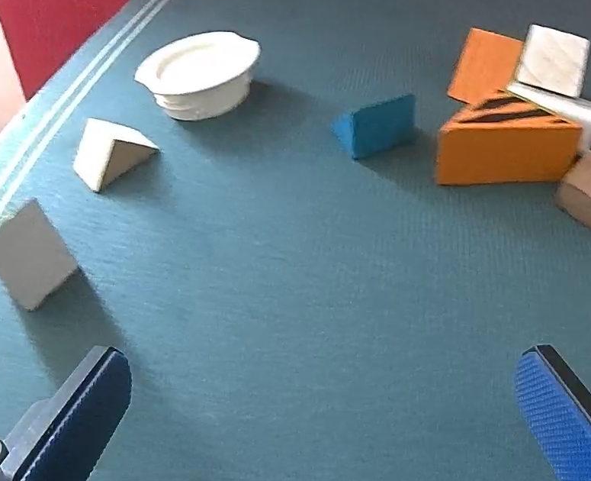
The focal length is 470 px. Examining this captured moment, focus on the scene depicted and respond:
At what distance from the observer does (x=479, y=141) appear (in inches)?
6.43

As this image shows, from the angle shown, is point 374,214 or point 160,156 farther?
point 160,156

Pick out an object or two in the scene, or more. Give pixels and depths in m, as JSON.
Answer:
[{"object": "white lidded dish", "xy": [202, 73], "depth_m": 0.227}, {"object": "white marbled block", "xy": [554, 58], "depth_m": 0.182}, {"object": "grey wedge block", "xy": [28, 253], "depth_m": 0.154}, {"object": "small blue wedge", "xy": [375, 127], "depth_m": 0.188}, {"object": "cream triangular block", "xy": [112, 153], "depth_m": 0.201}, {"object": "orange slab", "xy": [484, 62], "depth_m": 0.209}]

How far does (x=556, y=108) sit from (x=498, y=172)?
0.041 m

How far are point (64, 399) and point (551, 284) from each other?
150 millimetres

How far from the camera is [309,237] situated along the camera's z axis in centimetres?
17.5

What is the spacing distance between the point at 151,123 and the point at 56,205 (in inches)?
2.67

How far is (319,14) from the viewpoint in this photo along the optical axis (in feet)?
0.992

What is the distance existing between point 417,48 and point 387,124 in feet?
0.332

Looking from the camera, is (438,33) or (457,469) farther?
(438,33)

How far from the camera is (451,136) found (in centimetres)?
16.3

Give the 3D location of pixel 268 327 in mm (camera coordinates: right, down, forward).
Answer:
(-9, 28, 152)

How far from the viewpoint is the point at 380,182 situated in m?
0.188

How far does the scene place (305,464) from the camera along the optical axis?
12.1 cm

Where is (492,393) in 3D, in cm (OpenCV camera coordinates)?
(5.7, 4.6, 12.6)

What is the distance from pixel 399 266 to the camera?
0.161 metres

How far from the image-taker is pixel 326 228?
0.176m

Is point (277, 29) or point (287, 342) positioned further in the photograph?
point (277, 29)
